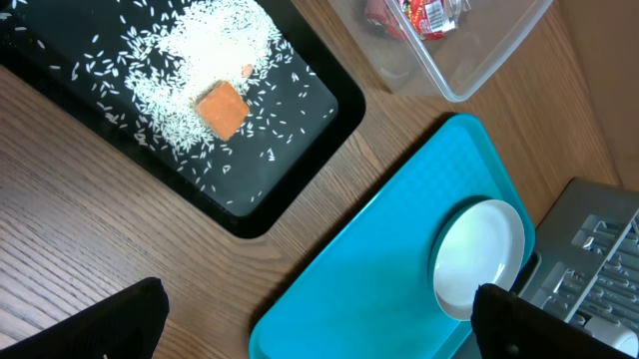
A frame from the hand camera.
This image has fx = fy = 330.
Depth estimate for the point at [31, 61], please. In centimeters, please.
24.4 cm

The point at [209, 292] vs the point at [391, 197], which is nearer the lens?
the point at [209, 292]

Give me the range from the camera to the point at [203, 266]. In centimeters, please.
32.9 cm

